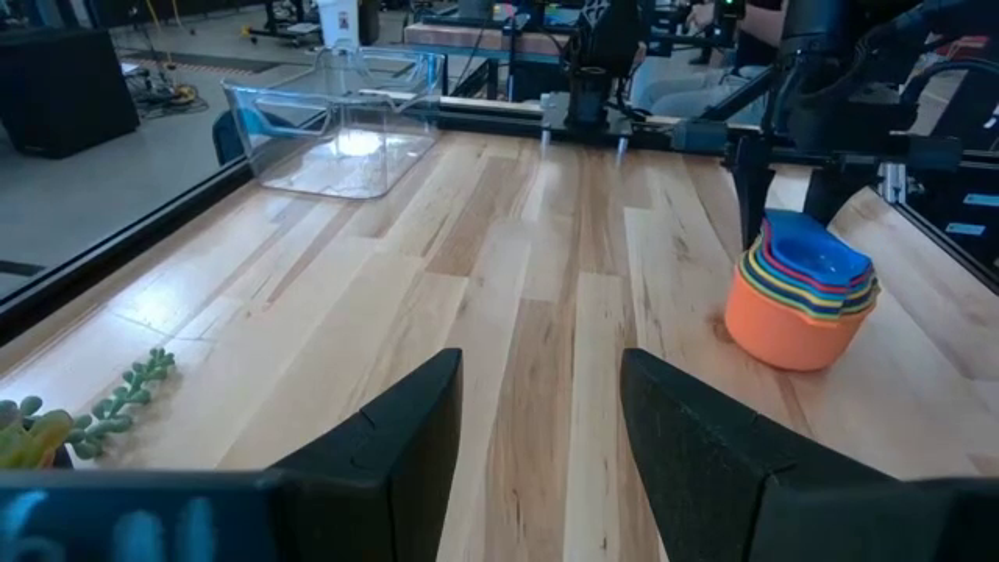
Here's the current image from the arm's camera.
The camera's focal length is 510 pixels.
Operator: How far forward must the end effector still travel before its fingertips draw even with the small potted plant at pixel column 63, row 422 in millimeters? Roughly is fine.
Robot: 62 mm
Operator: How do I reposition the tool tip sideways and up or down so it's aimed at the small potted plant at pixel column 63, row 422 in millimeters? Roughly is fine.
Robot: 176 mm left, 57 mm down
